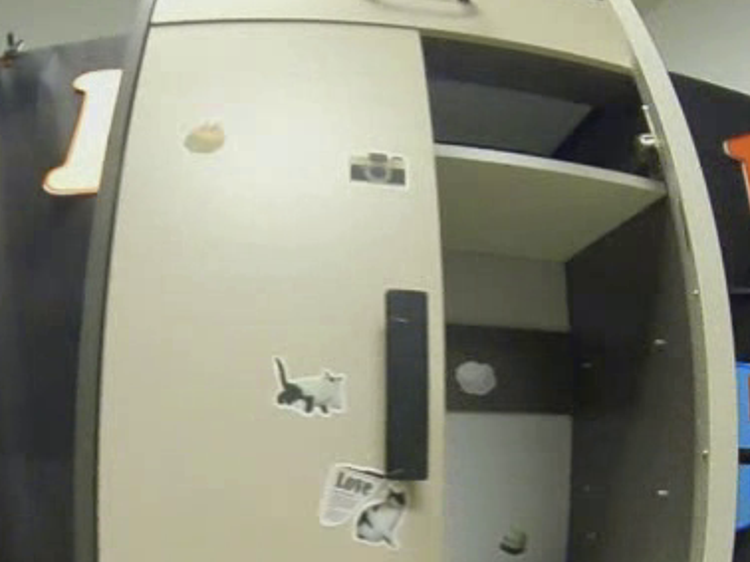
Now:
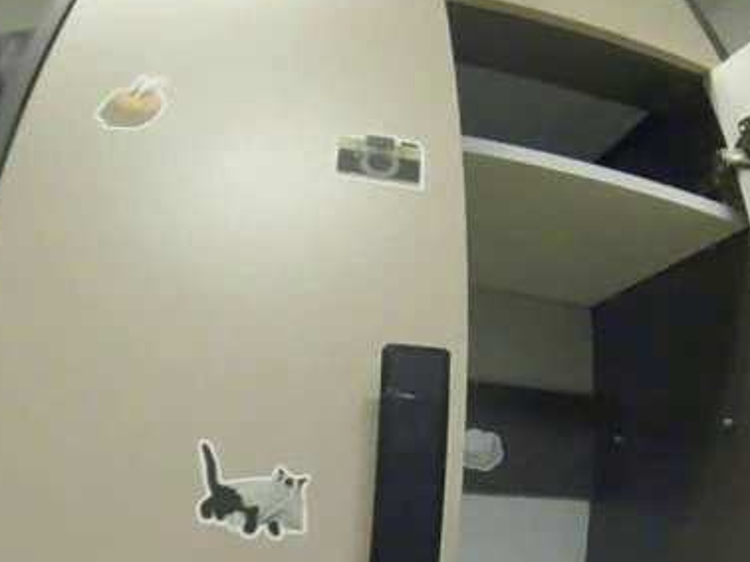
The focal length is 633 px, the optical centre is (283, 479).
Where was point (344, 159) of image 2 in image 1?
[354, 171]
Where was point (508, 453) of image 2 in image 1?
[501, 381]
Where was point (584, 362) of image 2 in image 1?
[560, 305]
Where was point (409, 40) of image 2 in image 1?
[395, 72]
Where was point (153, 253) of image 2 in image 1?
[234, 241]
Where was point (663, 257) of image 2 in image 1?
[610, 221]
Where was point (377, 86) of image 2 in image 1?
[374, 111]
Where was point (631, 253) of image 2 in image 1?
[586, 219]
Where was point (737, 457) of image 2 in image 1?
[669, 370]
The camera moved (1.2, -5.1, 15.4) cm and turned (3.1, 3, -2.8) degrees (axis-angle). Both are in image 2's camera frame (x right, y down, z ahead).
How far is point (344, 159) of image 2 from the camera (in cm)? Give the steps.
Same point in image 1: (354, 171)
Lens distortion: too large to triangulate
Depth ≈ 28.0 cm
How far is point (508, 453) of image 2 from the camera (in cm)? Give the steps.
Same point in image 1: (501, 381)
Lens distortion: too large to triangulate
Depth ≈ 56.5 cm
